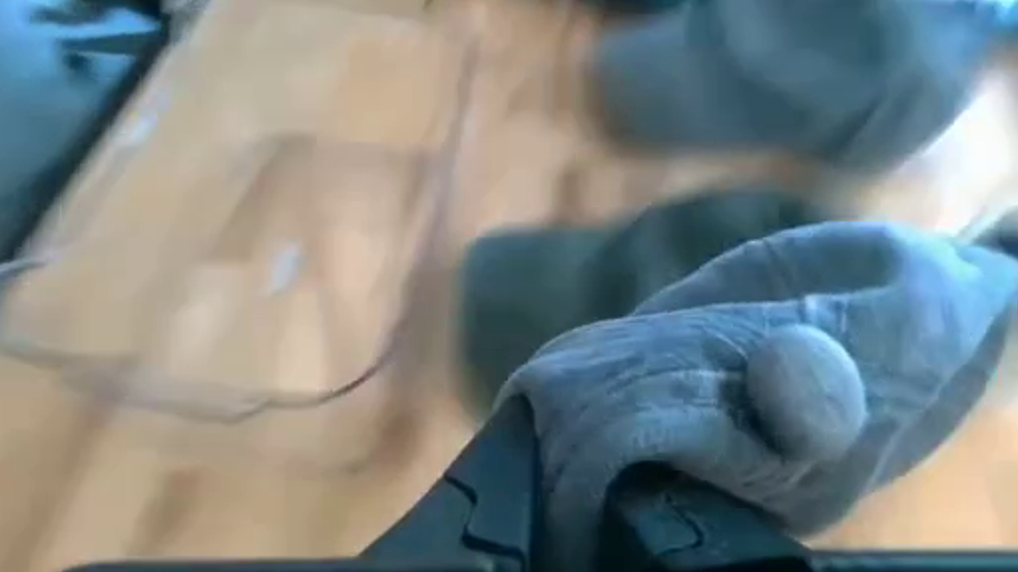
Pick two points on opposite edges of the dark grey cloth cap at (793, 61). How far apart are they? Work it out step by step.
True span ~ 26.4 cm
Opposite edges: (601, 41), (976, 80)
Apparent span = sqrt((976 - 601)**2 + (80 - 41)**2) = 377 px
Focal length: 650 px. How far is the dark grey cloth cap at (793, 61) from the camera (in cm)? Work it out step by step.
Distance from the camera = focal length * true span / apparent span = 650 * 26.4 / 377 = 45.5 cm
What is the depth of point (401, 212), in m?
0.430
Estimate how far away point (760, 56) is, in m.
0.460
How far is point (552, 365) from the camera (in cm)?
10.2
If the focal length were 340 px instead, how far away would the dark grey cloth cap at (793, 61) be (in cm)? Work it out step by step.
Distance from the camera = focal length * true span / apparent span = 340 * 26.4 / 377 = 23.8 cm
